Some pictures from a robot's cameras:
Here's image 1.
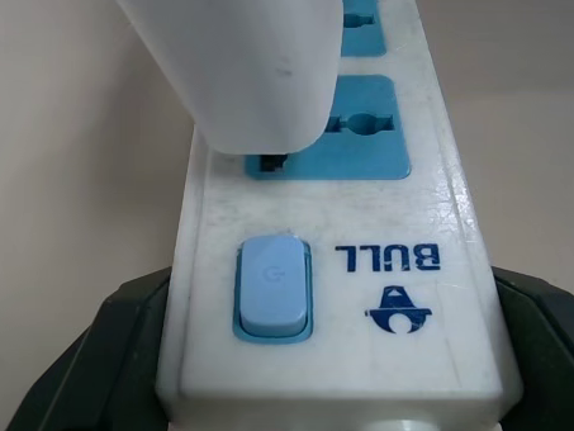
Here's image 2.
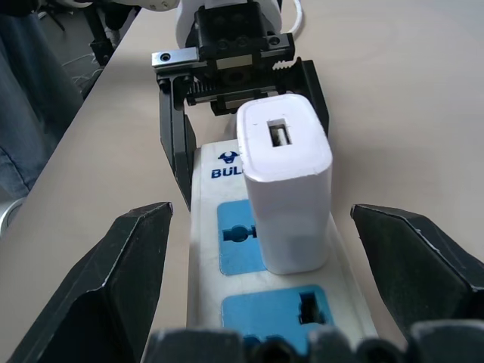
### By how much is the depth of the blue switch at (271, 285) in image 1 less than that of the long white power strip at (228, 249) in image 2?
0.9 inches

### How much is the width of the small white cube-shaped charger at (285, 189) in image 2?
0.8 inches

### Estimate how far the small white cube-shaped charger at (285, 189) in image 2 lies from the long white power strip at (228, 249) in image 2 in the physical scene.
1.6 inches

